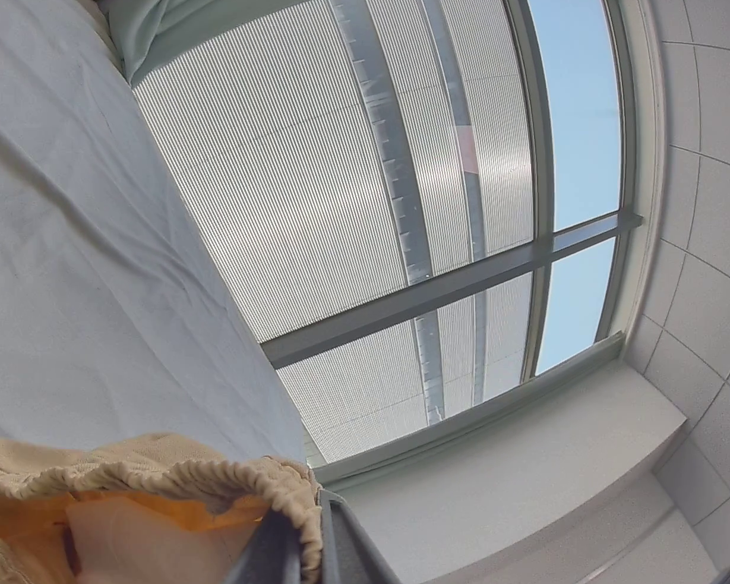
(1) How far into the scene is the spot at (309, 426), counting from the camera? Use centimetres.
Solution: ~160.8 centimetres.
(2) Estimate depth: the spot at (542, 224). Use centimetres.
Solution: ~169.1 centimetres.
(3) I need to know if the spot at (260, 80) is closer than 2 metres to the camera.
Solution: Yes.
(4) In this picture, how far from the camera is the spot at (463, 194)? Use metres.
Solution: ~1.463 metres.
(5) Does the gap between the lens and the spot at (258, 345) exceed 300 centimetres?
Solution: No.
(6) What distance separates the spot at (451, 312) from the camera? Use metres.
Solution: ~1.645 metres.
